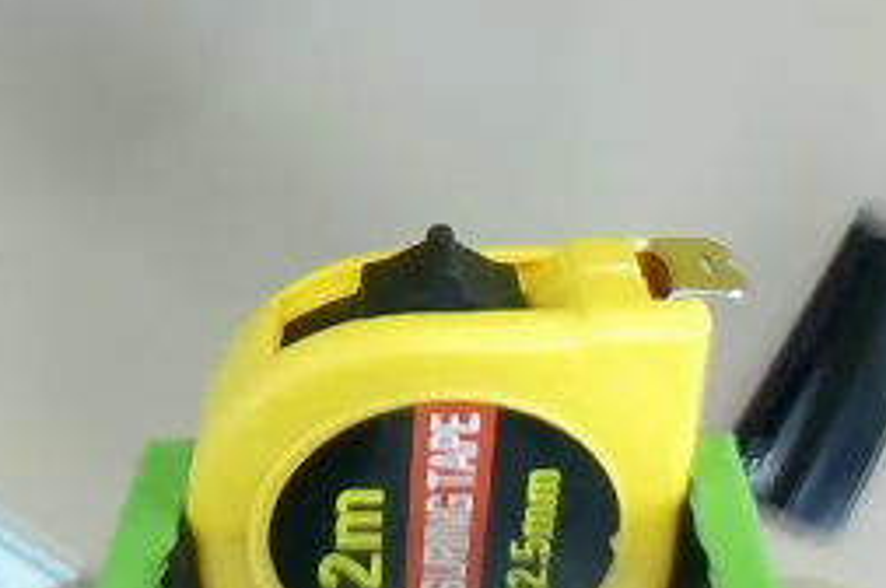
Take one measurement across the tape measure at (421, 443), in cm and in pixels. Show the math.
Physical size ≈ 4.9 cm
Edges: (212, 392), (682, 508)
Size in the image = √((682 − 212)² + (508 − 392)²) = 484 px
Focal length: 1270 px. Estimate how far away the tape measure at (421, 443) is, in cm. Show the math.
Distance from the camera = focal length × physical size ÷ size in the image = 1270 × 4.9 ÷ 484 = 12.9 cm
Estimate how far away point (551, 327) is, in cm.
11.6
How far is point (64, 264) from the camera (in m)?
0.400
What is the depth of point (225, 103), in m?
0.405
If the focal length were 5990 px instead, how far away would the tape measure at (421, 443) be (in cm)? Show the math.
Distance from the camera = focal length × physical size ÷ size in the image = 5990 × 4.9 ÷ 484 = 60.6 cm
